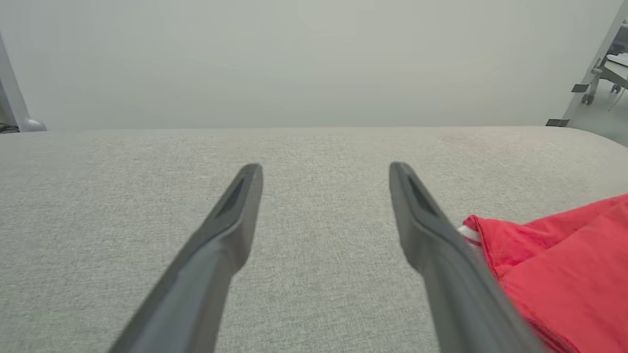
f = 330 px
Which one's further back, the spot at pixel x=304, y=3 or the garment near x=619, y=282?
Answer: spot at pixel x=304, y=3
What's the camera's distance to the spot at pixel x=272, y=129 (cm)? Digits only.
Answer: 43
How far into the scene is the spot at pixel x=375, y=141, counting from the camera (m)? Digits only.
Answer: 0.42
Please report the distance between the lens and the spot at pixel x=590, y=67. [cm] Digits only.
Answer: 70
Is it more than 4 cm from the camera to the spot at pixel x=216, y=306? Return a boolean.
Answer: true
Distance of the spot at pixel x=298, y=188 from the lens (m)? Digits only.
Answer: 0.32
